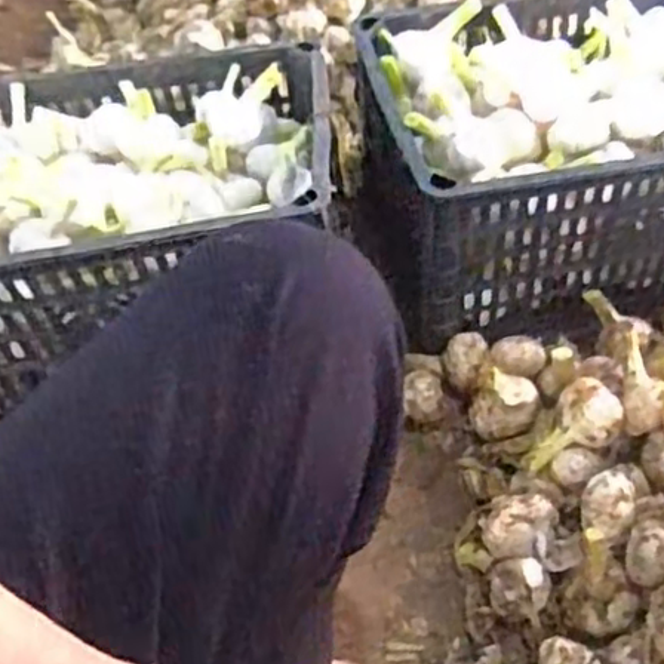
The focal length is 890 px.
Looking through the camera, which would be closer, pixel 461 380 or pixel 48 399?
pixel 48 399

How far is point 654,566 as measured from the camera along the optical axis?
0.645 meters

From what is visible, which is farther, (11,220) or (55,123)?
(55,123)

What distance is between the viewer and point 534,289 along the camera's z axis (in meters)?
0.866

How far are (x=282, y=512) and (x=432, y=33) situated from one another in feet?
2.062

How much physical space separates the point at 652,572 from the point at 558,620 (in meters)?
0.085

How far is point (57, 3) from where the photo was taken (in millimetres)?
1545

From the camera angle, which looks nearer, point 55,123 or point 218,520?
point 218,520

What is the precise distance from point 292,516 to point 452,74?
592mm

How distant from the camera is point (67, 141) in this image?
0.887 m

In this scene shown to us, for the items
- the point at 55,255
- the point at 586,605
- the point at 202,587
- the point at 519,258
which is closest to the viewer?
the point at 202,587

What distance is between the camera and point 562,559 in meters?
0.698

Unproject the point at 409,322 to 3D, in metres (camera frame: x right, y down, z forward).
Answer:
(0.077, -0.008, 0.857)

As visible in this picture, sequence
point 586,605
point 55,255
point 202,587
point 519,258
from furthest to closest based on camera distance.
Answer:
1. point 519,258
2. point 55,255
3. point 586,605
4. point 202,587

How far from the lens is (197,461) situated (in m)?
0.387

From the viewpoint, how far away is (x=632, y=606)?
2.175ft

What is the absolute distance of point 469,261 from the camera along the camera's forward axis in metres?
0.811

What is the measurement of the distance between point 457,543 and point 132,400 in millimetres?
420

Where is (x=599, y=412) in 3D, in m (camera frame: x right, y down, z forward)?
(0.224, 0.068, 0.721)

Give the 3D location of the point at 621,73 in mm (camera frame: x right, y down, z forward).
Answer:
(288, -255, 874)

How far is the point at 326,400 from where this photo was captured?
39.3cm

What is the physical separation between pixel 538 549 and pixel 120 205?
0.471m

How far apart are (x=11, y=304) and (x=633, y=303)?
60.1 cm
